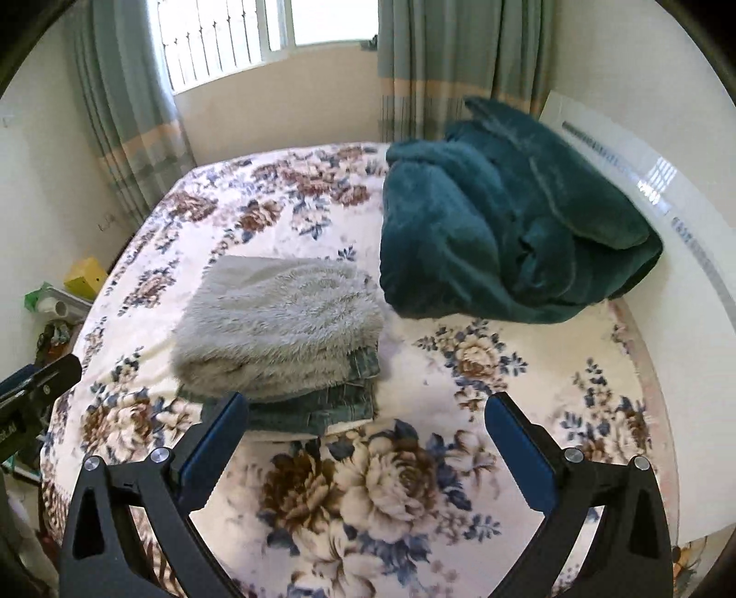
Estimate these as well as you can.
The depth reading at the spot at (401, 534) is 33.8 cm.
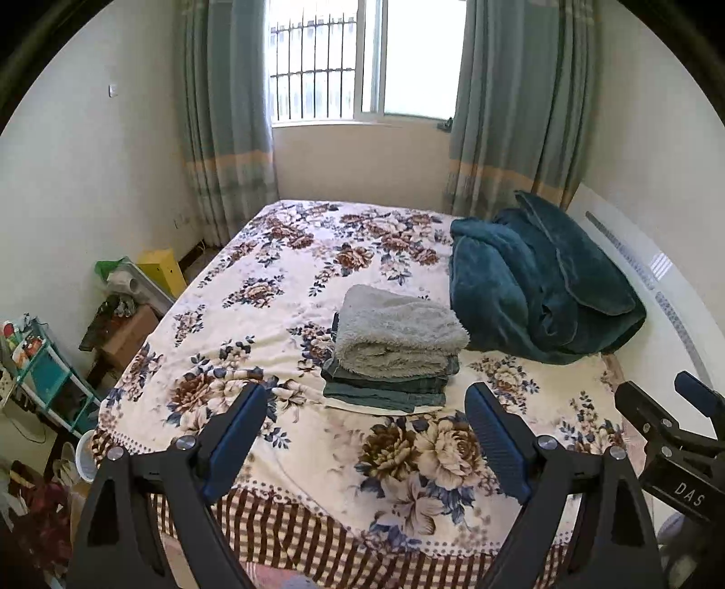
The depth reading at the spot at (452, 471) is 56.7 cm.
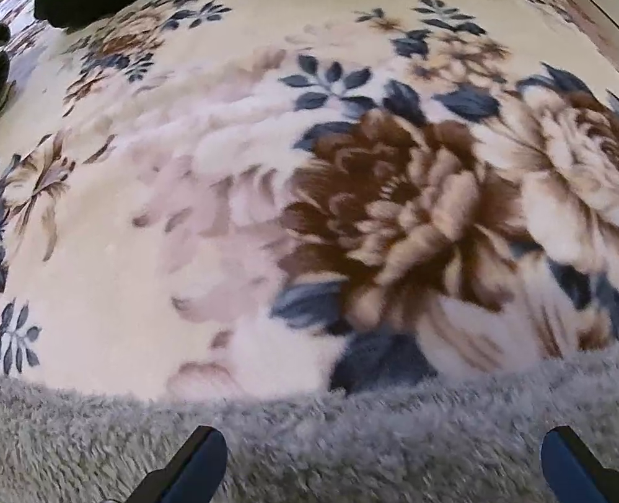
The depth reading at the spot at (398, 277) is 20.1 cm.
